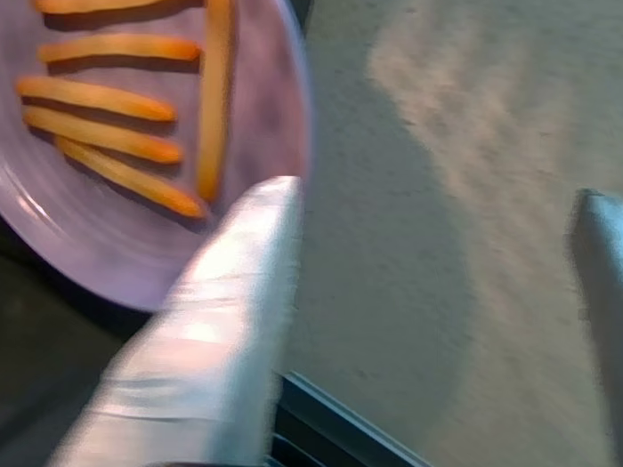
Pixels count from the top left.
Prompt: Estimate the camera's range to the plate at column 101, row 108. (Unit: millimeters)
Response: 276 mm

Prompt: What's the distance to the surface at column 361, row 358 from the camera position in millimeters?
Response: 367 mm

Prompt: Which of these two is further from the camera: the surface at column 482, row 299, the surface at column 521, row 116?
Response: the surface at column 482, row 299

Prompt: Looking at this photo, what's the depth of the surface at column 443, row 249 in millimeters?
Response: 312 mm

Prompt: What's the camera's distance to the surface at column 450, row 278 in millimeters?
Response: 318 mm

